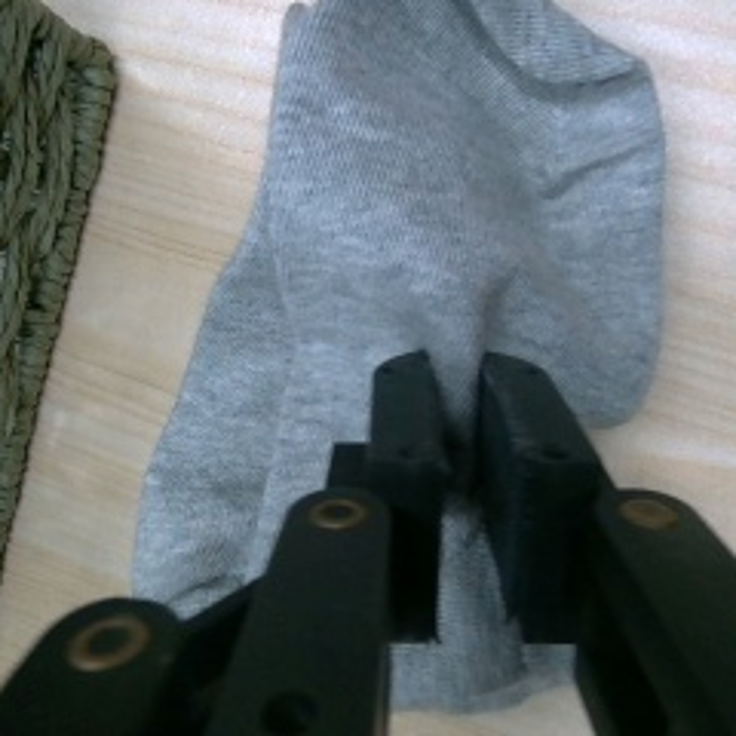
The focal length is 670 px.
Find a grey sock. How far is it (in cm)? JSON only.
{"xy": [433, 253], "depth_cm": 9.7}
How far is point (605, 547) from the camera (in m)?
0.067
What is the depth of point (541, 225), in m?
0.114
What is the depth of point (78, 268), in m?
0.155
